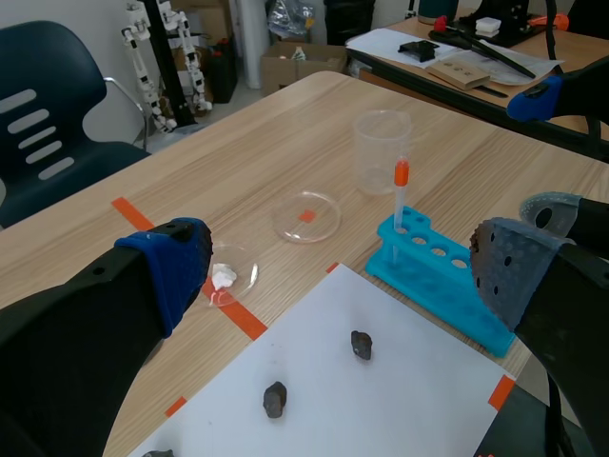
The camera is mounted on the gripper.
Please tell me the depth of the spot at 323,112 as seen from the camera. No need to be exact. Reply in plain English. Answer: Along the camera's viewing axis, the spot at 323,112 is 69 centimeters out.
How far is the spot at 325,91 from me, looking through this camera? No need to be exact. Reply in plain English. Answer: From the look of it, the spot at 325,91 is 75 centimeters from the camera.
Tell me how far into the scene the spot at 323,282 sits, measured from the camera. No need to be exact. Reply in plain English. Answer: Looking through the camera, the spot at 323,282 is about 43 centimeters away.
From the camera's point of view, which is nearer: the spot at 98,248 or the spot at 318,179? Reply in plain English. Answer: Out of the spot at 98,248 and the spot at 318,179, closest to the camera is the spot at 98,248.
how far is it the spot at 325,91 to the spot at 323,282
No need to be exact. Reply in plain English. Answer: The direct distance between the spot at 325,91 and the spot at 323,282 works out to 47 centimeters.
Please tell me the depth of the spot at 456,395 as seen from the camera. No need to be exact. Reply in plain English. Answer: The distance from the camera to the spot at 456,395 comes out to 33 centimeters.
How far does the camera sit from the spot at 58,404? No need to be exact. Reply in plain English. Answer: The distance from the camera to the spot at 58,404 comes out to 7 centimeters.
